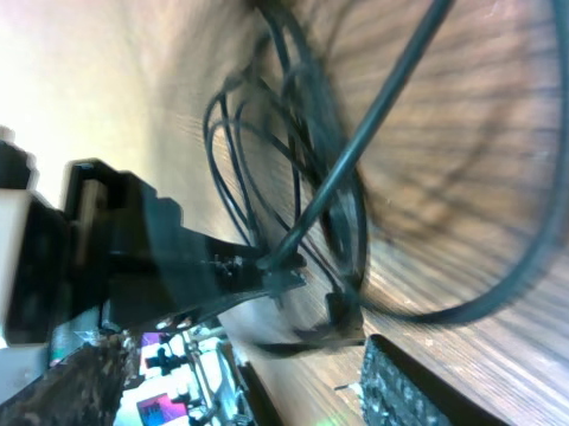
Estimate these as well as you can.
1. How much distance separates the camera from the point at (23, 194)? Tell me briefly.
Close to 102 millimetres.
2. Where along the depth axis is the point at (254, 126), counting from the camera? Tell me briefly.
I'd estimate 246 millimetres.
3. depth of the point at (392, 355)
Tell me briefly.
Its depth is about 82 millimetres.
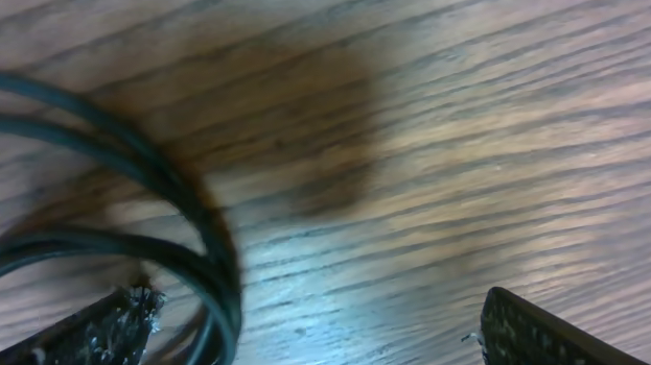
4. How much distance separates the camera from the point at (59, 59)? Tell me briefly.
Close to 72 millimetres.
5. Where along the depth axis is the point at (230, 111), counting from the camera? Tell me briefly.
I'd estimate 81 millimetres.
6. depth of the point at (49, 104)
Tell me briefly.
Its depth is about 75 millimetres.
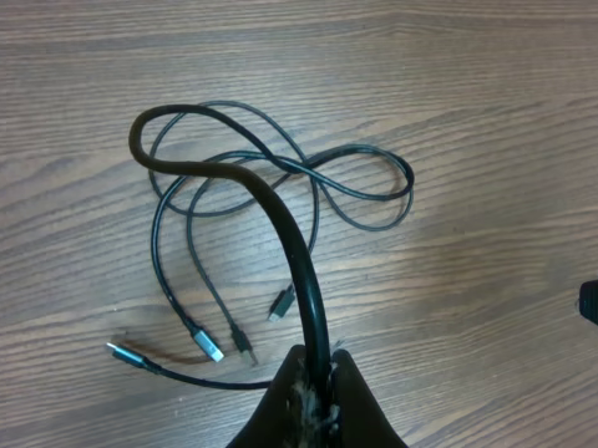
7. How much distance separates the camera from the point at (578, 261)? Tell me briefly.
Close to 402 millimetres.
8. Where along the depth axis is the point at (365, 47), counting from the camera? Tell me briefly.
I'd estimate 376 millimetres.
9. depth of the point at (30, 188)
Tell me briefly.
Its depth is about 318 millimetres.
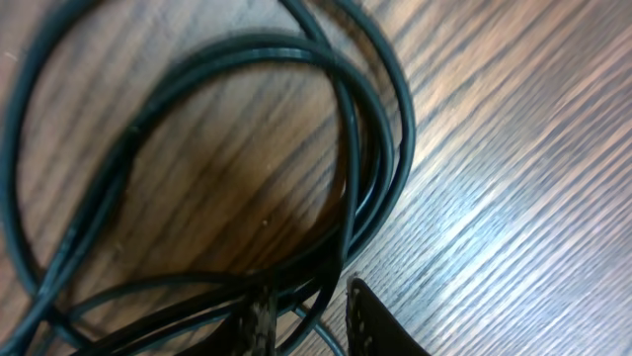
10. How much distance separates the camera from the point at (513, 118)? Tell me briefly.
Close to 102 millimetres.
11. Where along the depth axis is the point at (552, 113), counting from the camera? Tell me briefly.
I'd estimate 102 millimetres.
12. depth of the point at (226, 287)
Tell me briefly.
Its depth is about 106 millimetres.
